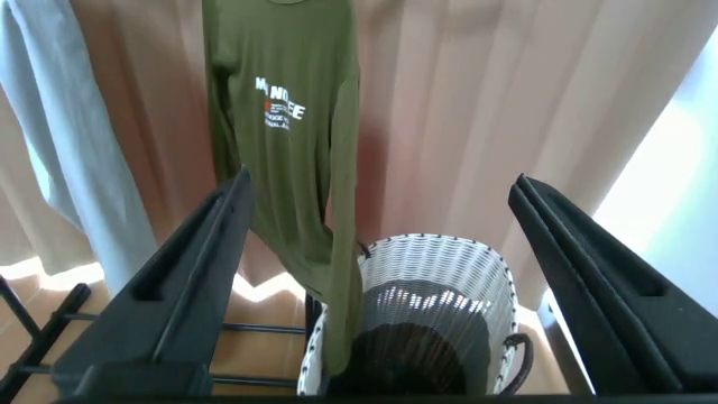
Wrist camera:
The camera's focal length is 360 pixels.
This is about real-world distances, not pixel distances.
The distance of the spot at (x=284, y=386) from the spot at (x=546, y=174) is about 86 centimeters.
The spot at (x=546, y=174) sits 93 centimeters from the camera.
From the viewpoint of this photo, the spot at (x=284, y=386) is 92 centimeters away.
